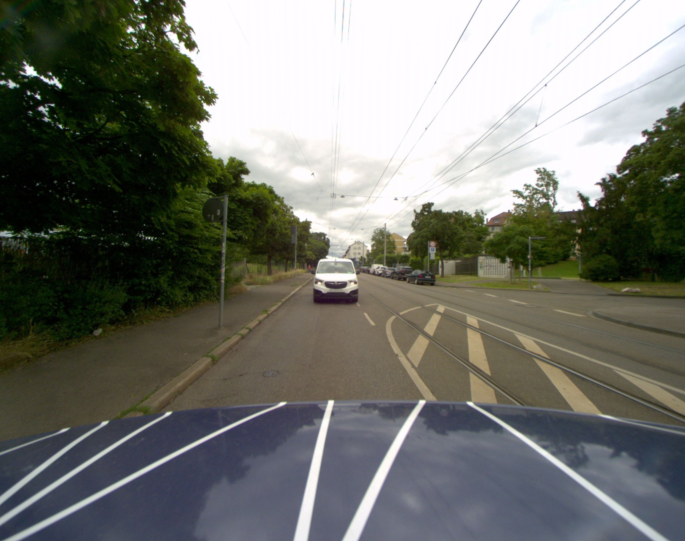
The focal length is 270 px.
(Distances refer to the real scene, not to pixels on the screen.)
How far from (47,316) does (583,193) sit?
36.7 m

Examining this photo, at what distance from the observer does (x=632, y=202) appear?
66.0 ft

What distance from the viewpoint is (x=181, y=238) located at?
6.36 m

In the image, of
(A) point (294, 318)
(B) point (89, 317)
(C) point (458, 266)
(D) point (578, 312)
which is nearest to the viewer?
(B) point (89, 317)

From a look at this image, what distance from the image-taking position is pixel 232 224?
9.37 metres

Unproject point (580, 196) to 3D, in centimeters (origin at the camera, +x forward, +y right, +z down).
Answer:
(2641, 2234, -704)

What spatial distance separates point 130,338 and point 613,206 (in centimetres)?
3356

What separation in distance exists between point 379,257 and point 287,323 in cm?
5728

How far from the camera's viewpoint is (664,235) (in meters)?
18.6

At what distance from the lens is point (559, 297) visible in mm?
15602

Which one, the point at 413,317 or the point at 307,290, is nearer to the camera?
the point at 413,317

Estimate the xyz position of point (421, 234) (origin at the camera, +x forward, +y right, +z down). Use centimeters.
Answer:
(3141, 890, -411)

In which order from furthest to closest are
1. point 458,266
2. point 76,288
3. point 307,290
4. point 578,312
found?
point 458,266, point 307,290, point 578,312, point 76,288

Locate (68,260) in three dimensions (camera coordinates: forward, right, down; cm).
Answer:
(529, -565, -21)

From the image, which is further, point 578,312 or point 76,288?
point 578,312

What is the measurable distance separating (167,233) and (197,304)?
266cm

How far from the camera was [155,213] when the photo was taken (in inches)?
187

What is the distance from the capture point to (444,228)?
3457cm

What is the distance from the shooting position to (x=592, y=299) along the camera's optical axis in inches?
584

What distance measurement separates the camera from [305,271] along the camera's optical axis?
44.9 m

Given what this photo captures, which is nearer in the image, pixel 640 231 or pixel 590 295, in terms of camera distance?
pixel 590 295

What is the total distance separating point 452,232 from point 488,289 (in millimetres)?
12983

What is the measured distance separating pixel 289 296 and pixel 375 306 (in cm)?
467
